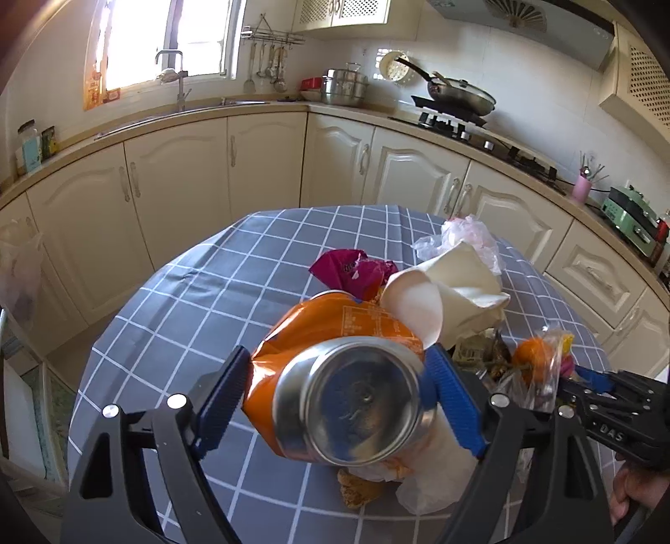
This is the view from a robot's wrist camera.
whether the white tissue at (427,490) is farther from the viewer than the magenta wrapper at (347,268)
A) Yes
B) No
B) No
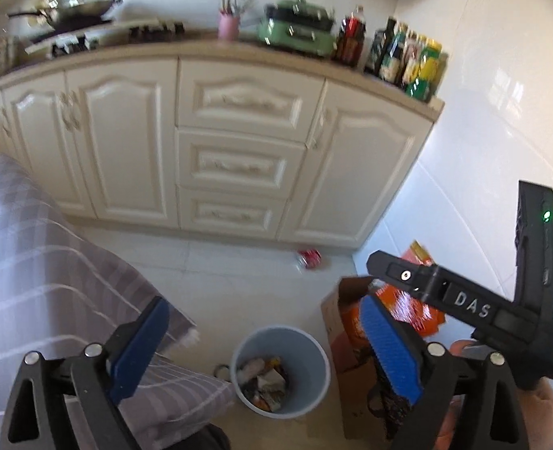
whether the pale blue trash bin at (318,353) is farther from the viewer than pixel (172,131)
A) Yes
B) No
B) No
